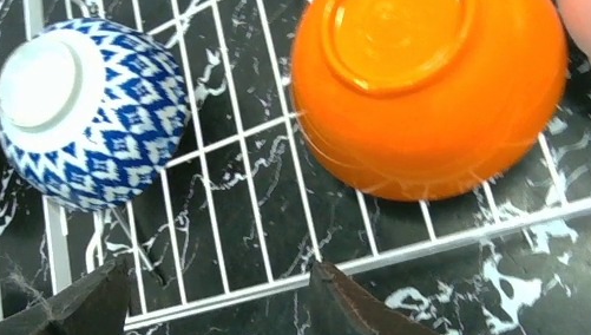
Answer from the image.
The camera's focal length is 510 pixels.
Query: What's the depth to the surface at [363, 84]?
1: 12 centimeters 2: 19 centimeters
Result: 2
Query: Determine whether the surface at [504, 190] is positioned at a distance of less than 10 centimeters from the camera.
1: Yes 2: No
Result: 2
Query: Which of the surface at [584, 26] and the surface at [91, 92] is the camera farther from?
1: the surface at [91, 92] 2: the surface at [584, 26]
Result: 1
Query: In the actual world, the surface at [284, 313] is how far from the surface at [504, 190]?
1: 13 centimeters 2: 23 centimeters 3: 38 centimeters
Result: 1
